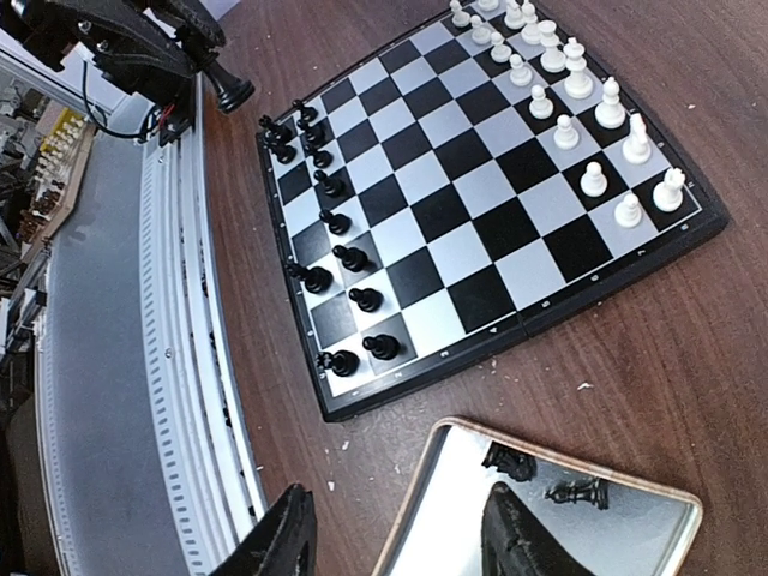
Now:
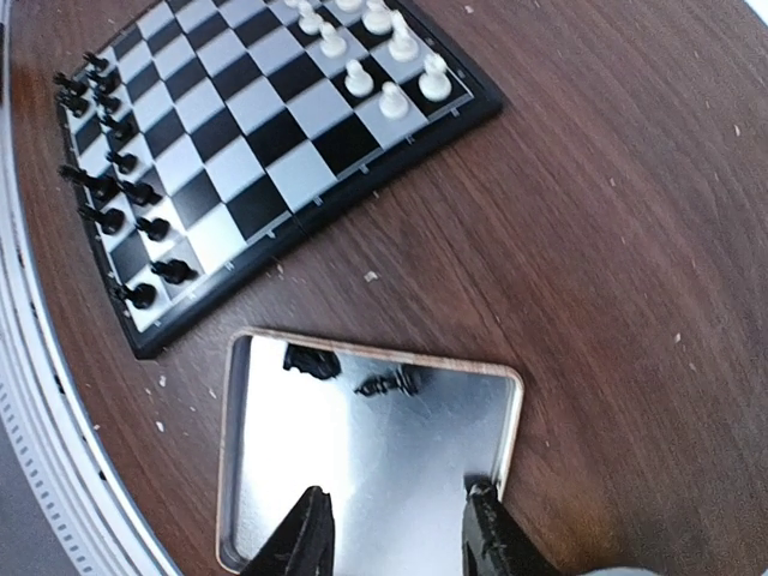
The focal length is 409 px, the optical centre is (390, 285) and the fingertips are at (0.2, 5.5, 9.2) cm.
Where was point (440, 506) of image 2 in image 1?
out of view
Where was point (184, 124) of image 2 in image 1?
[404, 194]
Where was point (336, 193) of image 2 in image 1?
[564, 299]
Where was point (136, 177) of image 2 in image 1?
[348, 240]
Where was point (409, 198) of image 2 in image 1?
[631, 311]
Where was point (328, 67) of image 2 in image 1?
[560, 160]
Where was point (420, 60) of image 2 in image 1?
[652, 165]
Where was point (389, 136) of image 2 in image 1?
[621, 246]
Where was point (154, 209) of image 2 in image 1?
[367, 278]
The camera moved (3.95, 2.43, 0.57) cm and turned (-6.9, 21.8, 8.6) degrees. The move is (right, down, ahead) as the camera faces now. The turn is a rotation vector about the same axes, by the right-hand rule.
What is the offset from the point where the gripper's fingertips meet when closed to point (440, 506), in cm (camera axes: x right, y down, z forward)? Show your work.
Same point in image 1: out of view, so can't triangulate
Depth by eye: about 21.7 cm
Right of the camera: about 3.0 cm
Down from the camera: about 13.2 cm
Offset = (right, down, depth) - fingertips = (3.0, 13.2, 21.7) - (0.2, 5.5, 9.2) = (2.8, 7.7, 12.5) cm
Is that point where the fingertips would close? no
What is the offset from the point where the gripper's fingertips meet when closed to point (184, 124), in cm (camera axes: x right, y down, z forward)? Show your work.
Same point in image 1: (404, 194)
Lens distortion: too large to triangulate
Depth by eye: about 23.9 cm
Right of the camera: about -14.0 cm
Down from the camera: about -11.0 cm
Offset = (right, down, depth) - fingertips = (-14.0, -11.0, 23.9) - (0.2, 5.5, 9.2) = (-14.2, -16.5, 14.7) cm
Is that point where the fingertips would close? no
